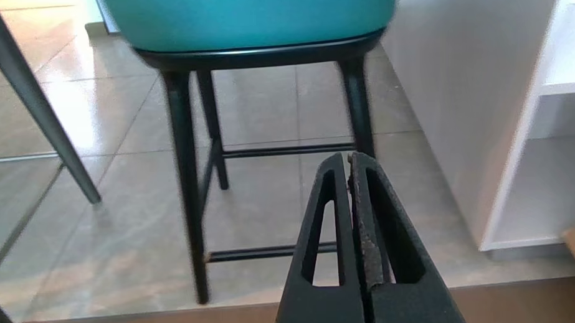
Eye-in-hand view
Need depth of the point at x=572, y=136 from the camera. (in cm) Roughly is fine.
Approx. 95cm.
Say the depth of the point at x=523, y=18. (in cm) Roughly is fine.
Approx. 53cm.
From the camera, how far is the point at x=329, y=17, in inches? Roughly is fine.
Approx. 19in.
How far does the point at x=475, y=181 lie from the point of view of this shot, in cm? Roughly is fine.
Approx. 75cm.
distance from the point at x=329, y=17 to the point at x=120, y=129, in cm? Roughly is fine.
Approx. 117cm.
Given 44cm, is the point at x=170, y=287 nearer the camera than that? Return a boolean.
False
